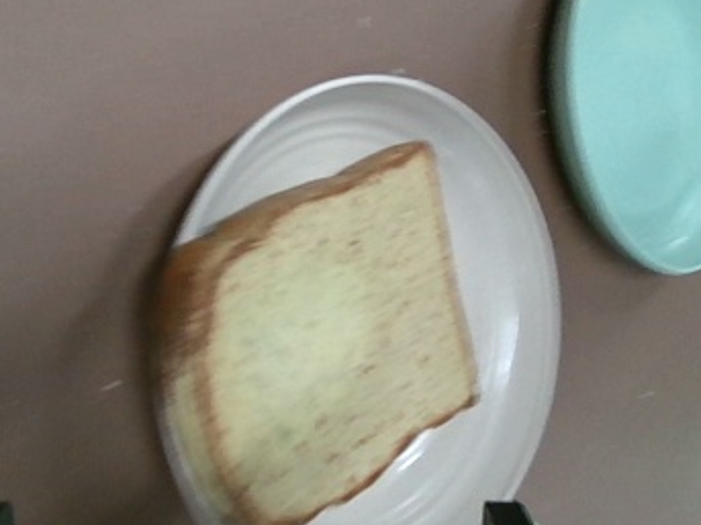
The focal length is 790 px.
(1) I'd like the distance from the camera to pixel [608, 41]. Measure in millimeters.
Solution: Looks like 437 mm.
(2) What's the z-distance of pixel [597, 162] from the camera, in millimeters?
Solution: 431 mm or so.
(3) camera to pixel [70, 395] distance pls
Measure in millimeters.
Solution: 255 mm from the camera.
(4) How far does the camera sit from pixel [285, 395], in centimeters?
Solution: Pixel [285, 395] sits about 26.7 cm away.
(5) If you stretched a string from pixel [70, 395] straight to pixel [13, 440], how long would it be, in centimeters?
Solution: Just about 2.2 cm.
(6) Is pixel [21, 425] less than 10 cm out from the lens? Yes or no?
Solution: no
